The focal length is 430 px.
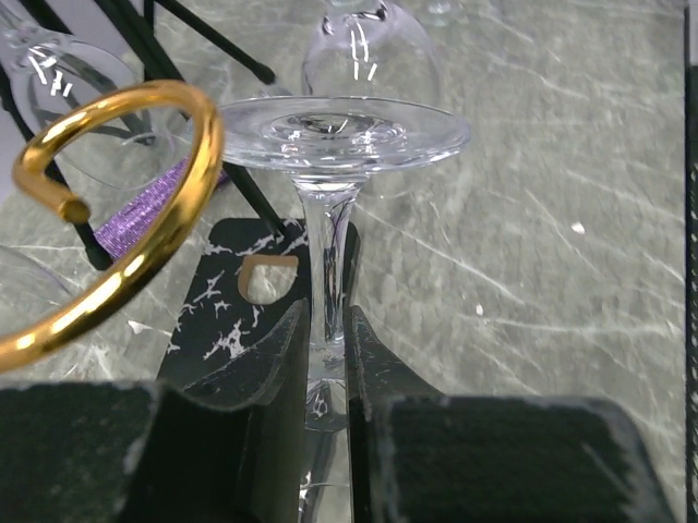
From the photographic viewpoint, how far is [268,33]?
57.4 cm

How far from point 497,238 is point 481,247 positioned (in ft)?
0.053

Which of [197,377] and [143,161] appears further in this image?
[143,161]

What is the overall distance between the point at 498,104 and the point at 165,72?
1.066 feet

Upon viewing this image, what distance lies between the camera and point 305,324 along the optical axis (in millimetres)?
125

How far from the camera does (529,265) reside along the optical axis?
33.3 cm

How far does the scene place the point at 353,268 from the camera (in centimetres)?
36.1

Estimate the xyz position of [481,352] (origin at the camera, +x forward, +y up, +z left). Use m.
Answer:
(0.308, -0.064, -0.097)

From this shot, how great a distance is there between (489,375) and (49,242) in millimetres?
469

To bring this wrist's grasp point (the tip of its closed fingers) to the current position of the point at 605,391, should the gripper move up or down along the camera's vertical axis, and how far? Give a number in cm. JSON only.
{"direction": "down", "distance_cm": 6.6}

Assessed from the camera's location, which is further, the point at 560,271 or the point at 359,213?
the point at 359,213

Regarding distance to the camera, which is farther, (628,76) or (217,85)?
(217,85)

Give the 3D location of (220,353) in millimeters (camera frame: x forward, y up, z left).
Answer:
(332, -70, 99)

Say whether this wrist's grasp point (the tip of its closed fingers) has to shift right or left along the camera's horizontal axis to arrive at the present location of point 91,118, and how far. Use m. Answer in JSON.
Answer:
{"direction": "left", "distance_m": 0.044}

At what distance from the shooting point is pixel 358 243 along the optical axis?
0.373m

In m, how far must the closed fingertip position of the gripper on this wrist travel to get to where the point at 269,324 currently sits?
0.197

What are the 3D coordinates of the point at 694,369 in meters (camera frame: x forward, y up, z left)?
(0.273, -0.068, -0.224)

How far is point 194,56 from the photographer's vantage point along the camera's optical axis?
0.586 meters

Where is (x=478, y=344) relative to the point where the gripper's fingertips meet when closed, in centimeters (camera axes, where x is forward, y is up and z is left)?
(16.2, -4.1, -10.1)

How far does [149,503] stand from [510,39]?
543 mm

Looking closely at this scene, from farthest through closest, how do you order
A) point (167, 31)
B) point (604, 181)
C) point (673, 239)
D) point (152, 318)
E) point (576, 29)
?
point (167, 31)
point (576, 29)
point (152, 318)
point (604, 181)
point (673, 239)

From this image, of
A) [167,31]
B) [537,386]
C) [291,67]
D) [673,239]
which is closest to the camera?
[537,386]

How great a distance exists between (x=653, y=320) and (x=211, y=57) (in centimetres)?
58.4

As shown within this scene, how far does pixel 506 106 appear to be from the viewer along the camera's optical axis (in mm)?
419

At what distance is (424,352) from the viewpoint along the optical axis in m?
0.317

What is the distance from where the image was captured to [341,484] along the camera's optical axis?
0.935 ft

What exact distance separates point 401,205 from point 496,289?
0.374 feet
